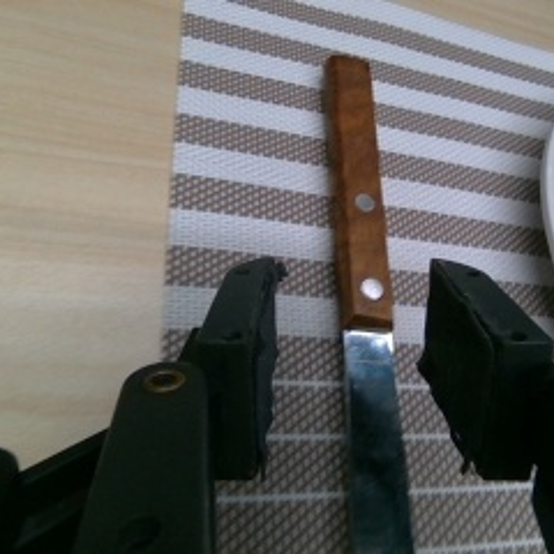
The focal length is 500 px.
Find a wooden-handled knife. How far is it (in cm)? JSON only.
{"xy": [382, 532], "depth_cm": 10.8}
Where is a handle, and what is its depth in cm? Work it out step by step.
Pixel: (349, 121)
Opposite edges: (336, 194), (379, 191)
Size in the image = sqrt((379 - 336)^2 + (194 - 191)^2) = 43 px
Actual size: about 1.3 cm
Distance from the camera = focal length * actual size / size in the image = 500 * 1.3 / 43 = 15.1 cm
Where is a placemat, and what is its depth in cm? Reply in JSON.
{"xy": [472, 91], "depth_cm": 20.1}
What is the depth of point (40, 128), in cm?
13.3
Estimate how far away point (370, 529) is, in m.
0.11
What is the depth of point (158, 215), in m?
0.13
